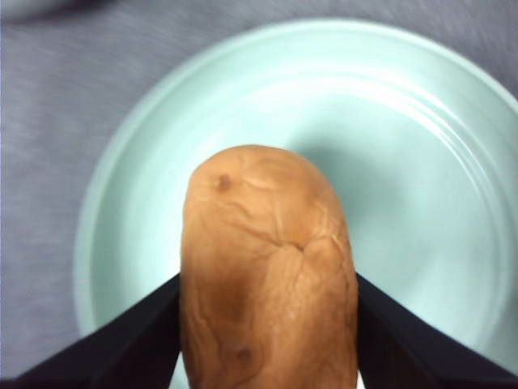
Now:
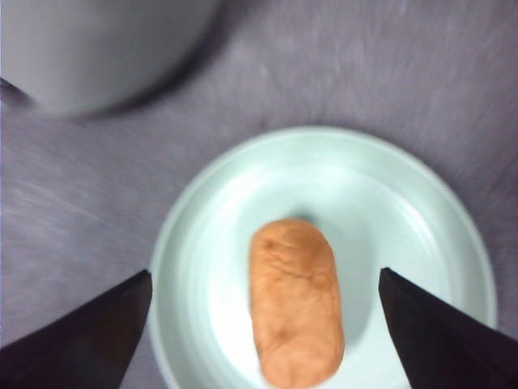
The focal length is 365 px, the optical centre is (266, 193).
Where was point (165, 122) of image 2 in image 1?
[119, 30]
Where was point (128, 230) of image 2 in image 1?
[67, 172]
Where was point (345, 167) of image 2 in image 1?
[362, 82]
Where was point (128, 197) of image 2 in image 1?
[68, 129]
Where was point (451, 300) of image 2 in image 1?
[508, 269]
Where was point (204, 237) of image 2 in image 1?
[164, 179]
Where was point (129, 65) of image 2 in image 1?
out of view
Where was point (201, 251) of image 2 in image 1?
[159, 199]
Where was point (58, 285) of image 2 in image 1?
out of view
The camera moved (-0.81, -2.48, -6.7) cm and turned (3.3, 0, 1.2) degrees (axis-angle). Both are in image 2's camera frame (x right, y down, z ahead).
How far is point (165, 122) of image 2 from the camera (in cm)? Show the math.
Same point in image 1: (119, 30)
Lens distortion: small
Corrected for the turn = (119, 30) rotated by (-3.3, 0, -1.2) degrees = (119, 58)
Parallax in y = 58 - 122 = -64 px
Pixels from centre = 58 - 193 = -135 px
Depth = (focal length * move down - pixels from centre * move ahead) / parallax = (365 * (-2.48) - (-135) * (-6.7)) / (-64) = (-905.2 - 904.5) / (-64) = -1809.7 / (-64) = 28.3 cm
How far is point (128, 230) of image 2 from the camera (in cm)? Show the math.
Same point in image 1: (67, 172)
Lens distortion: small
Corrected for the turn = (67, 172) rotated by (-3.3, 0, -1.2) degrees = (67, 197)
Parallax in x = 67 - 128 = -61 px
Pixels from centre = 67 - 266 = -199 px
Depth = (focal length * move right - pixels from centre * move ahead) / parallax = (365 * (-0.81) - (-199) * (-6.7)) / (-61) = (-295.65 - 1333.3) / (-61) = -1628.95 / (-61) = 26.7 cm
